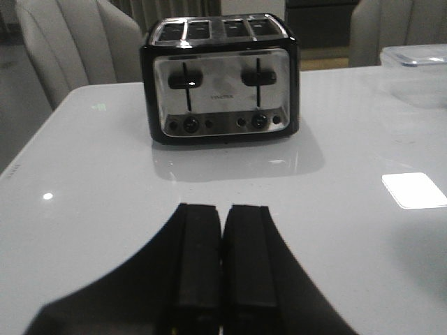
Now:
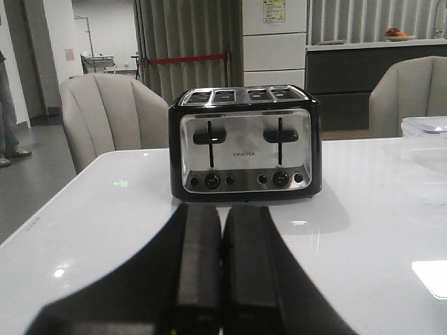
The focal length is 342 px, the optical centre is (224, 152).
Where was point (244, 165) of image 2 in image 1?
[223, 108]
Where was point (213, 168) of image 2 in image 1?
[191, 112]
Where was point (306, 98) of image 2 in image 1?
[285, 35]
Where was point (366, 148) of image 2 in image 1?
[344, 78]
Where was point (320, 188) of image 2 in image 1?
[297, 128]
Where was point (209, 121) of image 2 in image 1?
[184, 62]
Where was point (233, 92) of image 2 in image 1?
[208, 23]
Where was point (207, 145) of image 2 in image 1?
[183, 89]
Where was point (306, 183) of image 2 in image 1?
[284, 125]
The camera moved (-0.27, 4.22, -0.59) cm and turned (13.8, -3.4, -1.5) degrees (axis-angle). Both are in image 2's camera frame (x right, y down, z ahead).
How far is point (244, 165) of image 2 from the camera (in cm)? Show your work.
In image 1: (223, 108)
Lens distortion: small
With the camera's turn undone = (223, 108) rotated by (-13.8, 3.4, 1.5) degrees = (243, 191)
Shift in y = 191 - 165 = 26 px
Pixels from centre = 191 - 152 = 39 px
Depth = (focal length * move down - pixels from centre * move ahead) / shift = (342 * 4.22 - 39 * (-0.59)) / 26 = (1443.24 - (-23.01)) / 26 = 1466.25 / 26 = 56.4 cm
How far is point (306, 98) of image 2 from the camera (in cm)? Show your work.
In image 1: (285, 35)
Lens distortion: small
With the camera's turn undone = (285, 35) rotated by (-13.8, 3.4, 1.5) degrees = (305, 123)
Shift in y = 123 - 98 = 25 px
Pixels from centre = 123 - 152 = -29 px
Depth = (focal length * move down - pixels from centre * move ahead) / shift = (342 * 4.22 - (-29) * (-0.59)) / 25 = (1443.24 - 17.11) / 25 = 1426.13 / 25 = 57.0 cm
